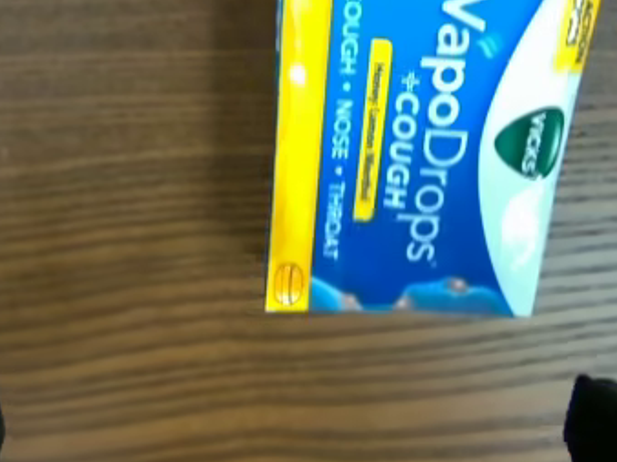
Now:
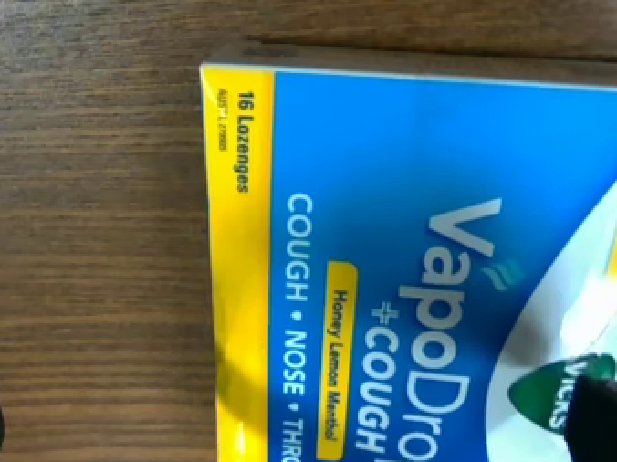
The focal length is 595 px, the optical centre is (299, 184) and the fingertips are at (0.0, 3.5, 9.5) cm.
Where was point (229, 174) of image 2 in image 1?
out of view
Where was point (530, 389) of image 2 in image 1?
[509, 139]
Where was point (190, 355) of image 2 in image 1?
[224, 185]
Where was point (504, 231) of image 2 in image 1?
[492, 10]
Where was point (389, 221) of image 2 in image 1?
[416, 6]
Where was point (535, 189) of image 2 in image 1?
out of view
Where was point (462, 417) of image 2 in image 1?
[462, 167]
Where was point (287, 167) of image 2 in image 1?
out of view
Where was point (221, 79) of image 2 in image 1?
out of view
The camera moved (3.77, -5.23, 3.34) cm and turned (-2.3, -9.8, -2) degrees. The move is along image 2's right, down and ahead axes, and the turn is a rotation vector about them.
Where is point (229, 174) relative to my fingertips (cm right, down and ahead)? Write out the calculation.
Match in image 1: out of view, so can't triangulate
Depth by eye ≈ 9.8 cm
Right of the camera = (x - centre x) · depth / focal length = (229 - 299) · 9.8 / 595 = -1.2 cm
Down from the camera = (y - centre y) · depth / focal length = (174 - 184) · 9.8 / 595 = -0.2 cm
From the fingertips = (right, down, depth) - fingertips = (-1.2, -0.2, 9.8) - (0.0, 3.5, 9.5) = (-1.2, -3.7, 0.3) cm
Would the fingertips close on that exact spot? no
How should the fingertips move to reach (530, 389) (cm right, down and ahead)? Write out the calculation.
Match in image 1: (509, 139)
Lens distortion: small
Without the rotation = (509, 139) rotated by (2.3, 9.8, 2) degrees = (635, 120)
Parallax in y = 120 - 389 = -269 px
Pixels from centre = 120 - 184 = -64 px
Depth = (focal length · move down - pixels from centre · move ahead) / parallax = (595 · (-5.23) - (-64) · 3.34) / (-269) = (-3111.85 - (-213.76)) / (-269) = -2898.09 / (-269) = 10.8 cm
Right of the camera = (x - centre x) · depth / focal length = (530 - 299) · 10.8 / 595 = 4.2 cm
Down from the camera = (y - centre y) · depth / focal length = (389 - 184) · 10.8 / 595 = 3.7 cm
From the fingertips = (right, down, depth) - fingertips = (4.2, 3.7, 10.8) - (0.0, 3.5, 9.5) = (4.2, 0.2, 1.3) cm
Would the fingertips close on that exact spot? maybe
